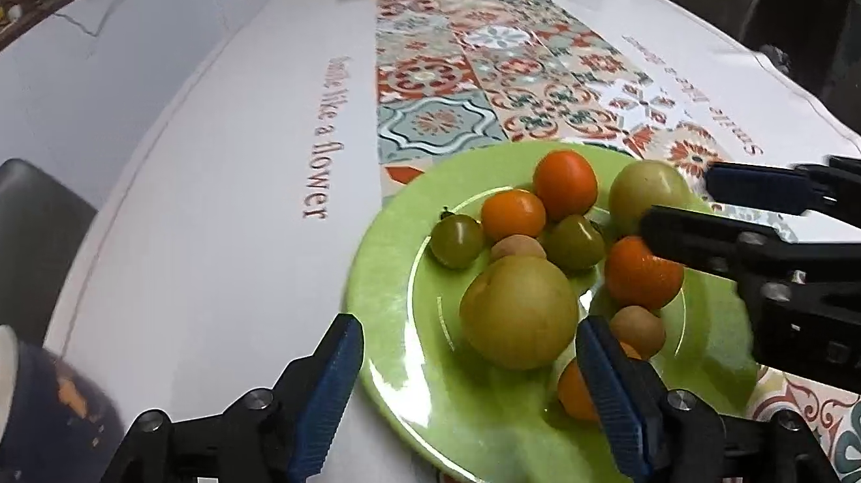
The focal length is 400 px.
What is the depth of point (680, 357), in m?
0.170
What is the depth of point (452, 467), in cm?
13.0
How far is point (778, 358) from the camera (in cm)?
6.8
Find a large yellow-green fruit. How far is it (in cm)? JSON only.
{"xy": [518, 312], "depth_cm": 14.8}
